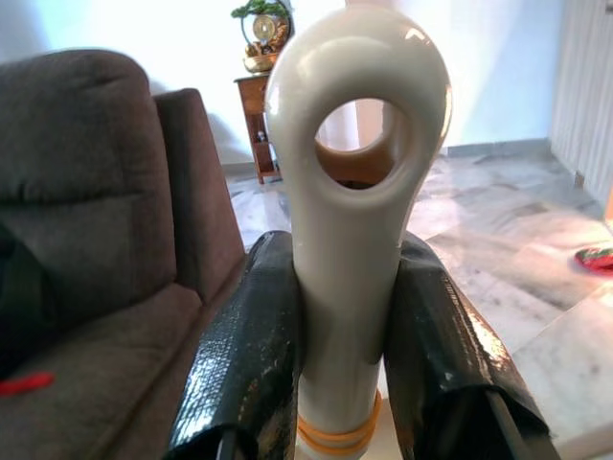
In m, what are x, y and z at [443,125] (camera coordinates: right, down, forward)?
(0.022, -0.017, 0.063)

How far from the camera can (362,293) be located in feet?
0.23

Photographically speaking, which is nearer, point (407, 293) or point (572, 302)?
point (407, 293)

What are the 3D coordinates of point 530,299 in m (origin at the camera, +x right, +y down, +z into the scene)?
(0.699, 0.218, 1.236)

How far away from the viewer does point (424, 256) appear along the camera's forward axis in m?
0.08

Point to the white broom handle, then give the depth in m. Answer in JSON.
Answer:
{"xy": [353, 193], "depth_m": 0.061}

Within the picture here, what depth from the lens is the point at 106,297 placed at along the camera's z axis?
669 millimetres

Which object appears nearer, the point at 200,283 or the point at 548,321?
the point at 200,283

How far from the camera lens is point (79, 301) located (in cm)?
65.9

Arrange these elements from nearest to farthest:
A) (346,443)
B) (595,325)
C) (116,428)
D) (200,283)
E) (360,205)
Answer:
(360,205) < (346,443) < (116,428) < (200,283) < (595,325)

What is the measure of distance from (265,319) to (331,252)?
0.02m

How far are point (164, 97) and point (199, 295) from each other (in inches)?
15.66

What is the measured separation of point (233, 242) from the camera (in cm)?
86.4

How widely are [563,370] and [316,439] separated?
44.65 inches

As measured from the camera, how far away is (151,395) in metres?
0.56

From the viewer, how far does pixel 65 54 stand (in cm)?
65.2

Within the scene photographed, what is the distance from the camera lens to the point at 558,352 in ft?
3.41

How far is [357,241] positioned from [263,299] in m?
0.02
